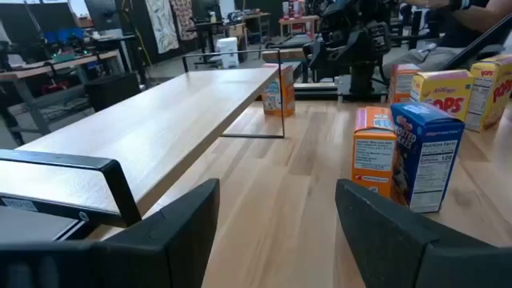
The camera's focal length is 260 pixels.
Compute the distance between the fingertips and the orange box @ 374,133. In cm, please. 18.6 centimeters
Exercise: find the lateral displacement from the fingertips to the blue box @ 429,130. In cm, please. right: 16.6 centimeters
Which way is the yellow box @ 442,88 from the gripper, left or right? right
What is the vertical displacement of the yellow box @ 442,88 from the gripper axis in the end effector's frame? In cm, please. up: 0.3 centimeters
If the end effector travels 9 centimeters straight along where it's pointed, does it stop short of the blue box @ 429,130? yes
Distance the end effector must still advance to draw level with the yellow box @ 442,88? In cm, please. 31.4 centimeters
